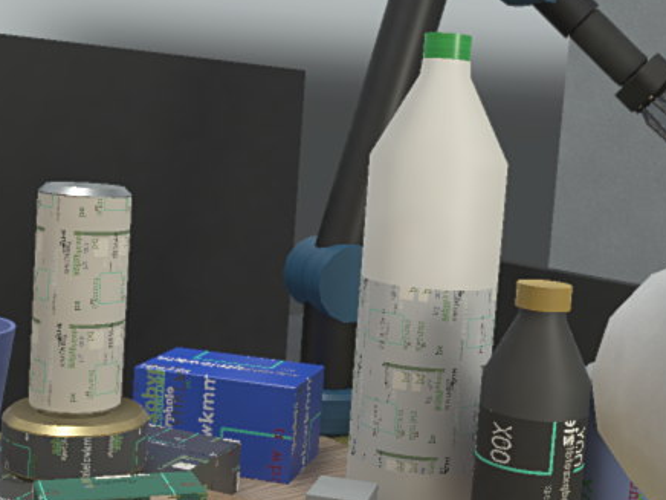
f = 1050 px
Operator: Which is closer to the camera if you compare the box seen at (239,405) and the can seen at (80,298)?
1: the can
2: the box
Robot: 1
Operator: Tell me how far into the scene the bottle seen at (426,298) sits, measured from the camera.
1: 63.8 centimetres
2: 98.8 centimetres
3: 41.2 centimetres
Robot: 1
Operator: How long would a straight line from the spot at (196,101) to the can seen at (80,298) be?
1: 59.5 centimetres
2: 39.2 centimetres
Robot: 1
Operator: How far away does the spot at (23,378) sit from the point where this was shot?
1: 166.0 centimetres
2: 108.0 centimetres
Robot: 2
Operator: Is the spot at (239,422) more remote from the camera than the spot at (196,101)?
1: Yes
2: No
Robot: 2
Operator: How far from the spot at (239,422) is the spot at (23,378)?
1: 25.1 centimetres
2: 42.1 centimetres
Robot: 2
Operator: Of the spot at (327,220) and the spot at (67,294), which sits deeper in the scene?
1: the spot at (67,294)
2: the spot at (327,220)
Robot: 2
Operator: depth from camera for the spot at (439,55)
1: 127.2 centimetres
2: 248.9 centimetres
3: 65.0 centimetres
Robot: 3
